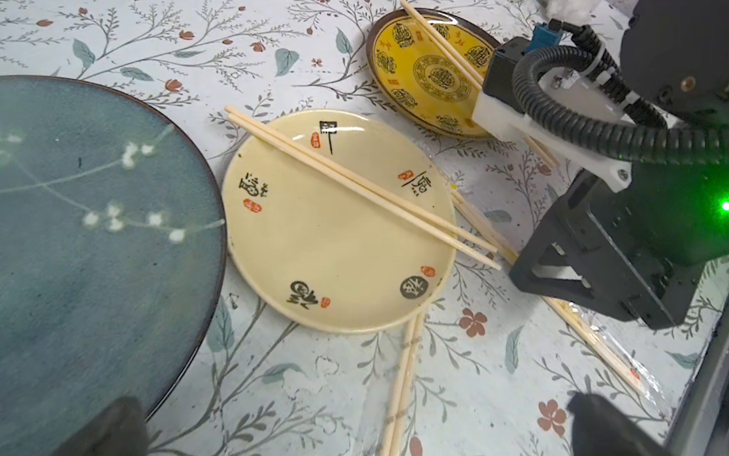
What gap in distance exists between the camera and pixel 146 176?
0.258 meters

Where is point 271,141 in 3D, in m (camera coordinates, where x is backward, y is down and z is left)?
(-0.285, -0.053, 0.060)

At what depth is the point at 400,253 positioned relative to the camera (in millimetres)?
285

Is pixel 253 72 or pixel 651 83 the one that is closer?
pixel 651 83

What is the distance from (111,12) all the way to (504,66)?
0.973ft

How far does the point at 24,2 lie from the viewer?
314 millimetres

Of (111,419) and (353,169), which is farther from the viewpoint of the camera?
(353,169)

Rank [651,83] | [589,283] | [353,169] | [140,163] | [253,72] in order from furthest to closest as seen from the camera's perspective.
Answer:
[253,72] → [353,169] → [140,163] → [589,283] → [651,83]

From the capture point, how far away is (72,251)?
0.236 m

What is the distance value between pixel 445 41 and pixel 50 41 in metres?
0.299

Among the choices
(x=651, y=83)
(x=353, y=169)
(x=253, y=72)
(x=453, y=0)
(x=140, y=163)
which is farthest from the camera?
(x=453, y=0)

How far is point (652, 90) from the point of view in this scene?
0.149 m

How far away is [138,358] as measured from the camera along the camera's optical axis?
0.217m

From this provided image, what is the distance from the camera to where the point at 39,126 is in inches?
9.93

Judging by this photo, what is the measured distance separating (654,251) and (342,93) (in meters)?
0.234

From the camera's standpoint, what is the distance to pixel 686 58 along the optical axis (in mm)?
138

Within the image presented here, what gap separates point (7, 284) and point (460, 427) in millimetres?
236

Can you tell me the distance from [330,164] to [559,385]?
18.6 centimetres

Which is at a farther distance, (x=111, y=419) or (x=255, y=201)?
(x=255, y=201)

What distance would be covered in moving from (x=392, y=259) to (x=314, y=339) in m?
0.065

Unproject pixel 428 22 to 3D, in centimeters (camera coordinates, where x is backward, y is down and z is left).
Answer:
(-39.9, -18.2, -5.9)

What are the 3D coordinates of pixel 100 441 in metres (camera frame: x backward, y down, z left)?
(-0.083, 0.034, 0.046)

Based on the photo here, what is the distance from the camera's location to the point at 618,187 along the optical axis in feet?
0.657
